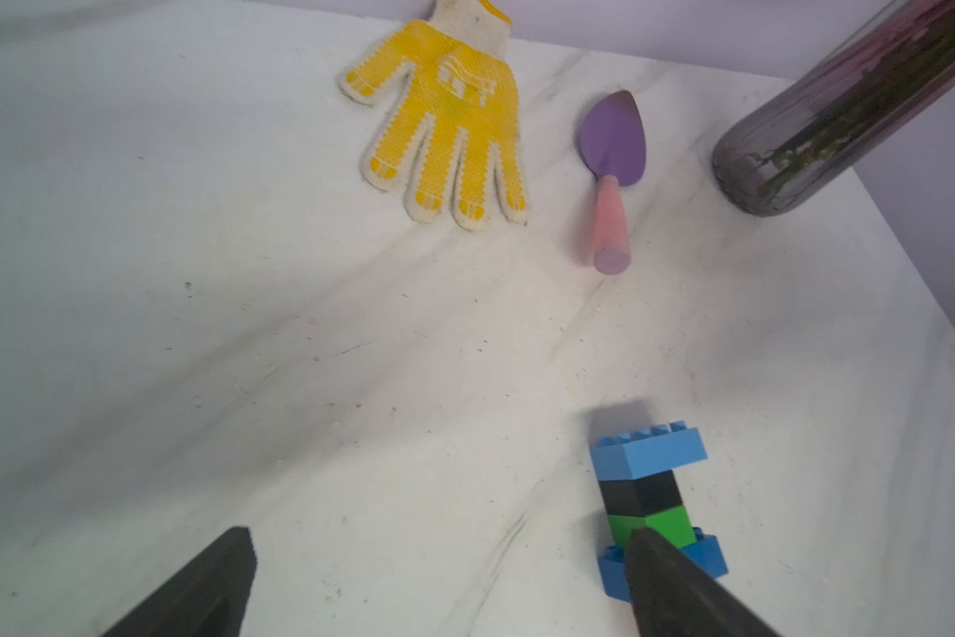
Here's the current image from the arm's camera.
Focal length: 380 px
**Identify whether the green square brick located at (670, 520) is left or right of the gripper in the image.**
right

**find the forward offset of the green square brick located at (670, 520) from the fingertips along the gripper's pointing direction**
8.7 centimetres

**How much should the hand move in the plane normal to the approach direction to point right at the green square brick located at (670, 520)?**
right 12.8 centimetres; down 10.0 centimetres

